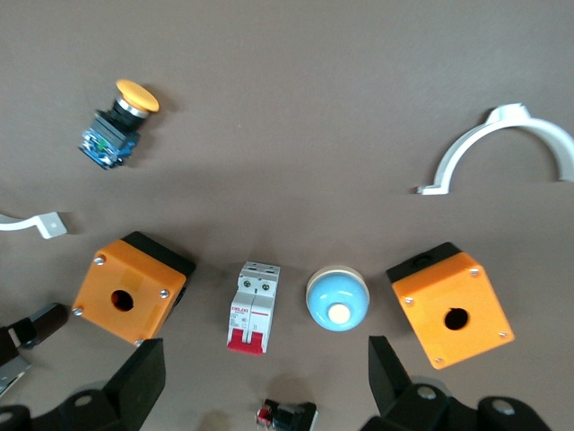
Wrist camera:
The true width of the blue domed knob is 0.059 m.
